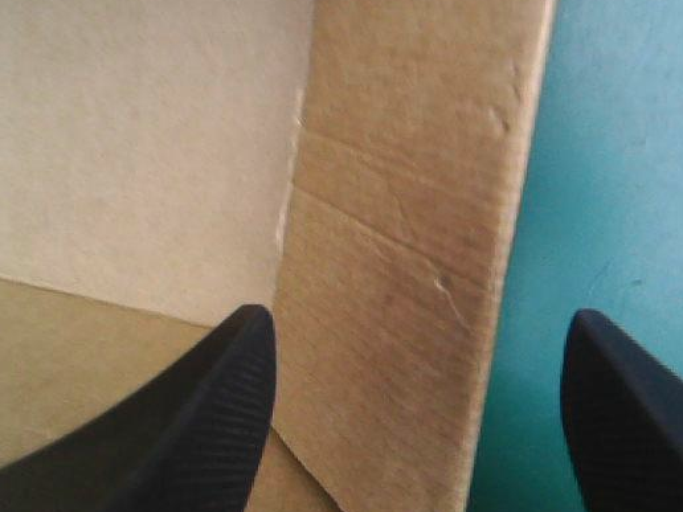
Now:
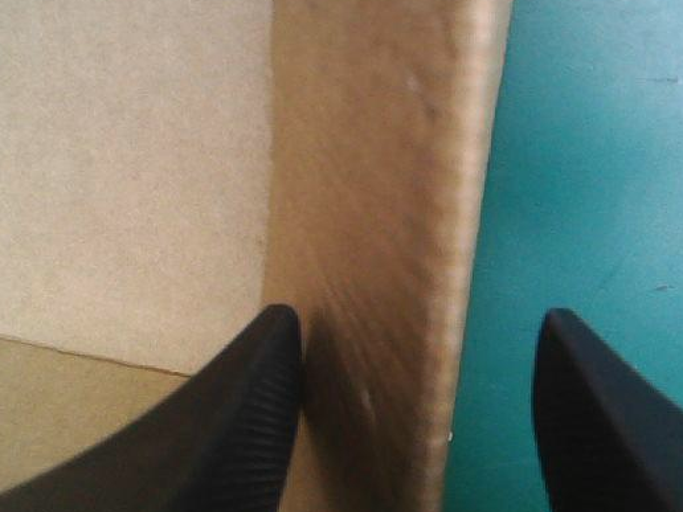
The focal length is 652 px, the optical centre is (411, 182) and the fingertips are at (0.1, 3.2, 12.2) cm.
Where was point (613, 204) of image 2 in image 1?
[602, 222]
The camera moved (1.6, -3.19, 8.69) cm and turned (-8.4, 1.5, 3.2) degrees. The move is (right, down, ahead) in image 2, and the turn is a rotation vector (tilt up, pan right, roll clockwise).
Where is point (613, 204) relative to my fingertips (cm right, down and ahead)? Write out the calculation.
Same point in image 1: (602, 222)
Lens distortion: small
Corrected for the turn = (602, 222) rotated by (8.4, -1.5, -3.2) degrees = (583, 116)
Shift in y = 116 - 204 = -88 px
Pixels from centre = 116 - 182 = -66 px
Depth = (focal length * move down - pixels from centre * move ahead) / shift = (652 * (-3.19) - (-66) * 8.69) / (-88) = (-2079.88 - (-573.54)) / (-88) = -1506.34 / (-88) = 17.1 cm
Right of the camera = (x - centre x) * depth / focal length = (613 - 411) * 17.1 / 652 = 5.3 cm
Down from the camera = (y - centre y) * depth / focal length = (204 - 182) * 17.1 / 652 = 0.6 cm
Offset = (right, down, depth) - fingertips = (5.3, 0.6, 17.1) - (0.1, 3.2, 12.2) = (5.2, -2.6, 4.9) cm
Is that point where the fingertips would close? no
